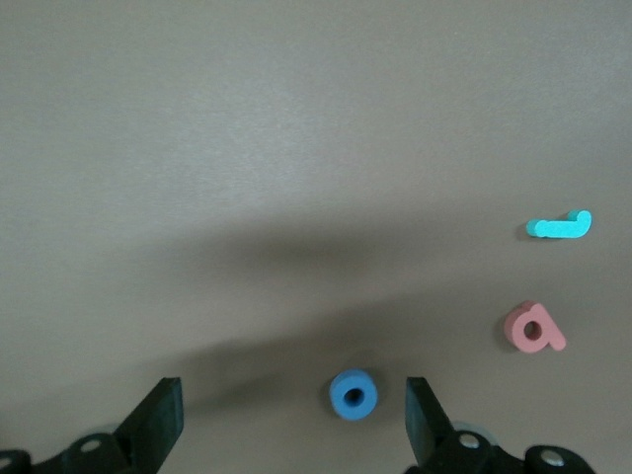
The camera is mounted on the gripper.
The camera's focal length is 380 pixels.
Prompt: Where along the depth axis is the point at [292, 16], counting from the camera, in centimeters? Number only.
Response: 18.4

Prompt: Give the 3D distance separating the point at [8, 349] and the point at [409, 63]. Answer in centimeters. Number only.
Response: 24.4

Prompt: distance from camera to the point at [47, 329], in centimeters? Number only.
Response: 18.7

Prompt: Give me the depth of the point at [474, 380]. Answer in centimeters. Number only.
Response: 21.6

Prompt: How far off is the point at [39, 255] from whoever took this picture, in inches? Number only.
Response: 7.2

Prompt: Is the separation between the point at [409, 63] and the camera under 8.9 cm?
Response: No

